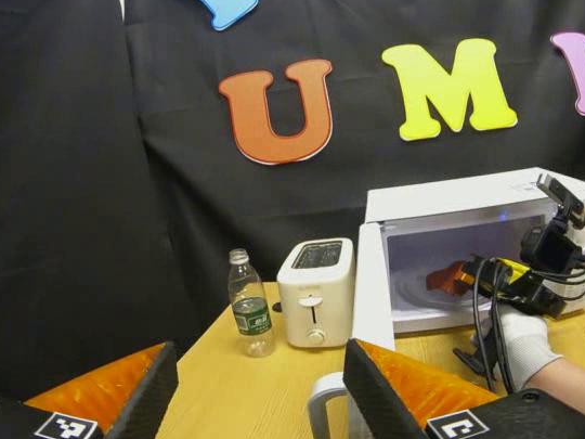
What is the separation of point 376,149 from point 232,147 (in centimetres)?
37.3

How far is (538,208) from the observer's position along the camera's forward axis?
16.00 inches

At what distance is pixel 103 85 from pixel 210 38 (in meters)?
0.332

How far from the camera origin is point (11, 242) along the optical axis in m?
0.558

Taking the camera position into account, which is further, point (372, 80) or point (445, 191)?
point (372, 80)

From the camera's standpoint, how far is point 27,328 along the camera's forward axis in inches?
22.50

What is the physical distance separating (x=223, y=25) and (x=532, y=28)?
913 millimetres

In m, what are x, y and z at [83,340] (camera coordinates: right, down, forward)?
(-0.498, 0.351, 0.689)

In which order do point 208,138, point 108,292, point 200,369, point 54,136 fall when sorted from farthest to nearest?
point 208,138 > point 108,292 > point 54,136 > point 200,369

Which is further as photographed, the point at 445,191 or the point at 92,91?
the point at 92,91

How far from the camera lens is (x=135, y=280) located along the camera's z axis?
828 mm

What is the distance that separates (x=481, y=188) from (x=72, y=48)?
993 mm

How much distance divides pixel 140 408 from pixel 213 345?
1.811ft

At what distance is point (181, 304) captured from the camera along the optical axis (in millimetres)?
949

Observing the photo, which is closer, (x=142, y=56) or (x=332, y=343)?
(x=332, y=343)

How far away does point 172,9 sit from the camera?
803mm

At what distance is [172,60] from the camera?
839mm

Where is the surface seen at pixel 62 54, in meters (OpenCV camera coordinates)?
(-0.568, -0.456, 0.626)

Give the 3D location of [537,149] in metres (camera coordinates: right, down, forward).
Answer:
(0.685, -0.201, 0.766)

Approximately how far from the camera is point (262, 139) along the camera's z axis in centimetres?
86.5

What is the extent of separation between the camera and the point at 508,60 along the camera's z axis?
2.382 feet

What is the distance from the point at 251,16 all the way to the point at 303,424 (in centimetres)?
103.1

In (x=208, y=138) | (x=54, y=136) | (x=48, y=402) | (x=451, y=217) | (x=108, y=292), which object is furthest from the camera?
(x=208, y=138)
